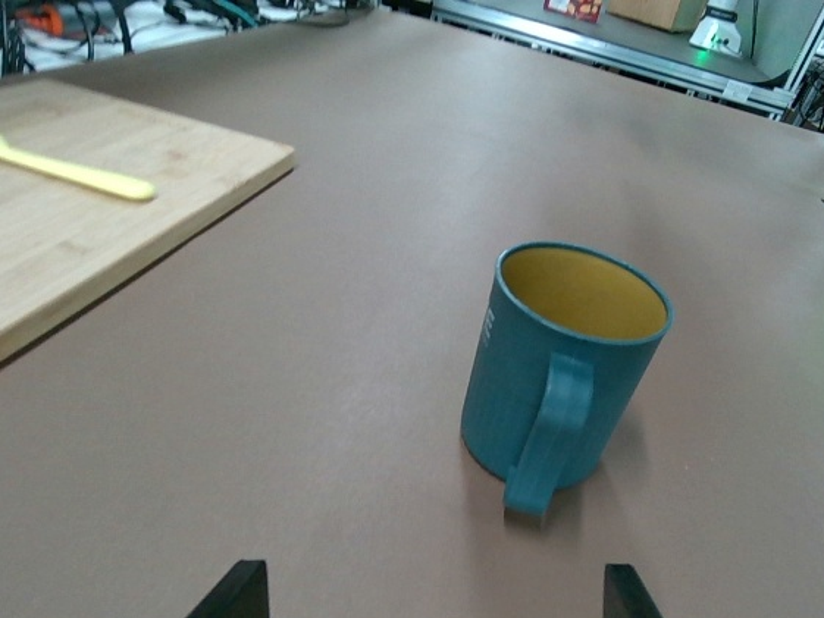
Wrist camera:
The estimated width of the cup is 2.8 in.
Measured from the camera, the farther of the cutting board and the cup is the cutting board.
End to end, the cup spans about 4.7 in.
